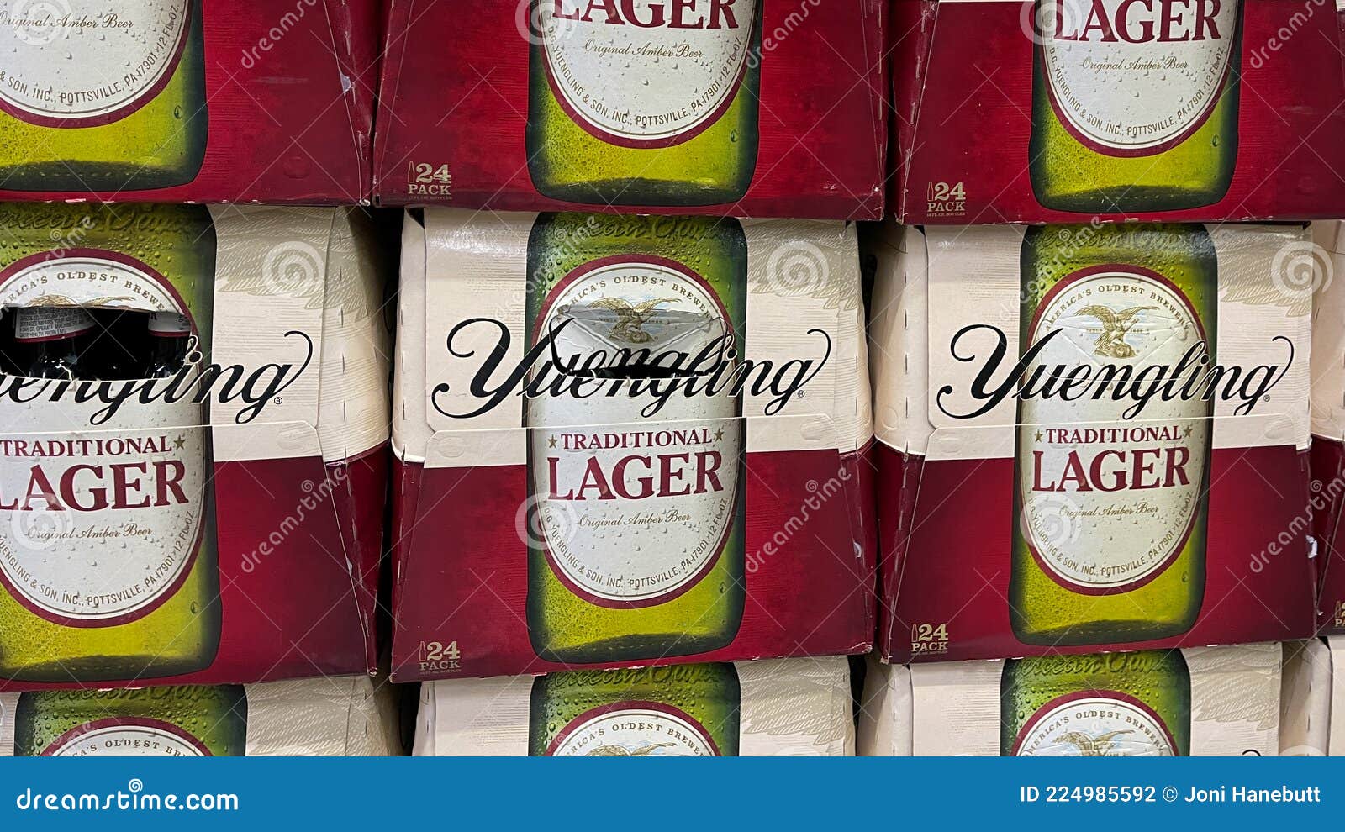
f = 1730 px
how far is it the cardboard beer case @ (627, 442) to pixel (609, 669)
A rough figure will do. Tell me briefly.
I get 5 inches.
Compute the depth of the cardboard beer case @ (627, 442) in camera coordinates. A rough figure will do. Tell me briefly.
Maybe 37 inches.
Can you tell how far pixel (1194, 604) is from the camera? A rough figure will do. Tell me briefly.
I'd say 39 inches.
